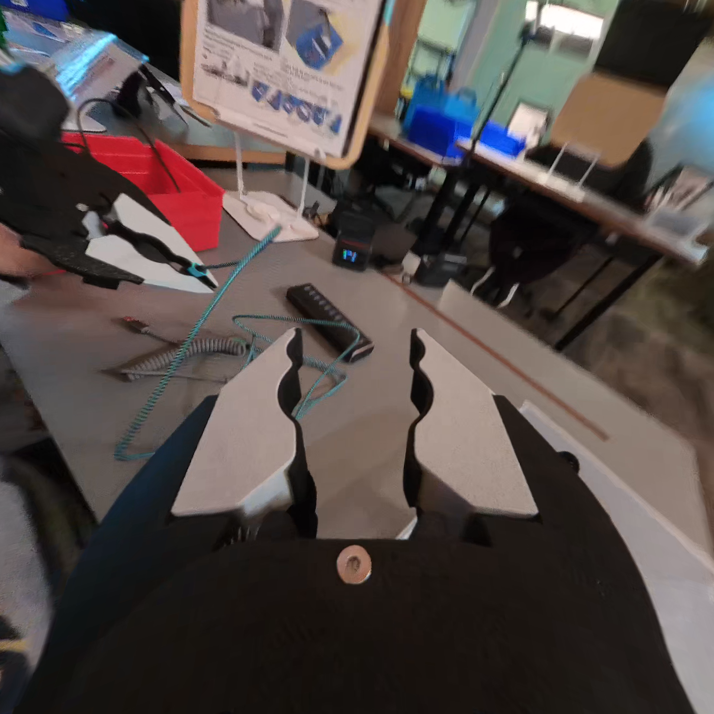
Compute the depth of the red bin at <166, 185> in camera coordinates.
About 570 mm from the camera.
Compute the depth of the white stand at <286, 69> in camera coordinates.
About 527 mm from the camera.
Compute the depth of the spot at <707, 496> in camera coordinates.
About 1597 mm from the camera.
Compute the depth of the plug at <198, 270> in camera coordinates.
About 290 mm from the camera.
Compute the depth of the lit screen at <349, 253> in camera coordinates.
About 617 mm from the camera.
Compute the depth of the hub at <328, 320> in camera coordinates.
About 468 mm from the camera.
